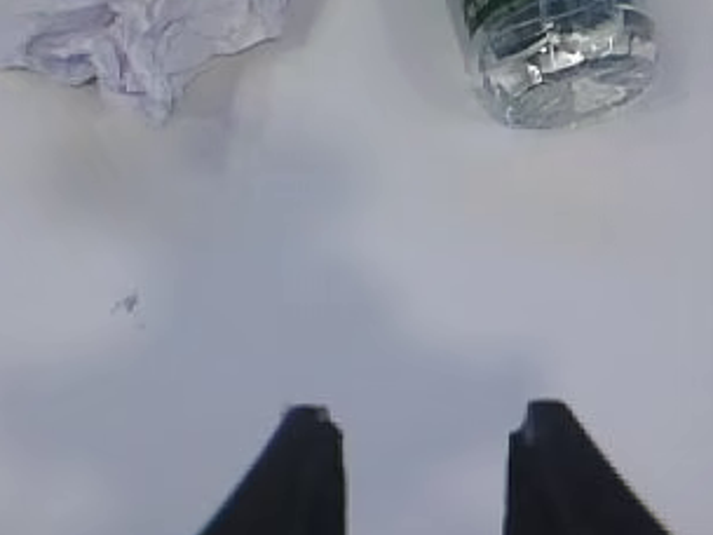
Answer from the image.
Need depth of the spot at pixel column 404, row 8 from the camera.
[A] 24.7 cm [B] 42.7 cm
B
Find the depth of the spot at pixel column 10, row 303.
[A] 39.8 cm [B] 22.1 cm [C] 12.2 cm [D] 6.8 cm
A
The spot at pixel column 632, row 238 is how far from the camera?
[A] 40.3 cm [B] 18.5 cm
A
